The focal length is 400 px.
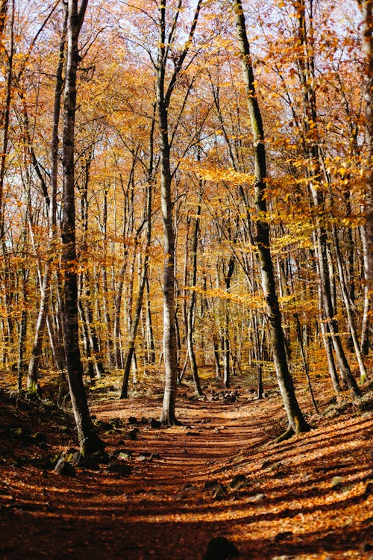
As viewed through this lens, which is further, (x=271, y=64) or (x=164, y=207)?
(x=164, y=207)

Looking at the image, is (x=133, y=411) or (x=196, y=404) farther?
(x=196, y=404)

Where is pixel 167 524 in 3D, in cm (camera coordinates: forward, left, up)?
(521, 25, -317)

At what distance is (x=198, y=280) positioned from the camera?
3475 centimetres

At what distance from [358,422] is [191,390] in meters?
17.4

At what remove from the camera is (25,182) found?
1875 centimetres

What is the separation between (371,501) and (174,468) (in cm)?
530

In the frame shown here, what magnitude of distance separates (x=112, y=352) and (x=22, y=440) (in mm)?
17900

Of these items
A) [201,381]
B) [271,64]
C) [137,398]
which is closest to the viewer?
[271,64]

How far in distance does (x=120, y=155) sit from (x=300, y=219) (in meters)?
15.7

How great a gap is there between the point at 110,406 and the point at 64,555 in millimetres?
13252

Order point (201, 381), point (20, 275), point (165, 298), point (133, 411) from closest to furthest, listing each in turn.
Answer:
1. point (165, 298)
2. point (133, 411)
3. point (20, 275)
4. point (201, 381)

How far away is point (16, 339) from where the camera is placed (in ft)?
87.3

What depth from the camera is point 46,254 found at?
10555 mm

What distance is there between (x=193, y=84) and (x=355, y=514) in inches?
647

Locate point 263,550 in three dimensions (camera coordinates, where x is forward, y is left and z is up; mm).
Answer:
(3875, -745, -2608)

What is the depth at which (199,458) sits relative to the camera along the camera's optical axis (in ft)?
31.6

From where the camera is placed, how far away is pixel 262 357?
28.2m

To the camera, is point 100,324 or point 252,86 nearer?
point 252,86

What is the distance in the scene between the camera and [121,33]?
1464cm

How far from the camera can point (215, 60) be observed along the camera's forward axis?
13.5 metres

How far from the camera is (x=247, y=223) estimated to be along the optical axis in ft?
50.1

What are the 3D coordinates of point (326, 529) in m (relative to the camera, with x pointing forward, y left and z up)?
(4.05, -1.41, -2.51)
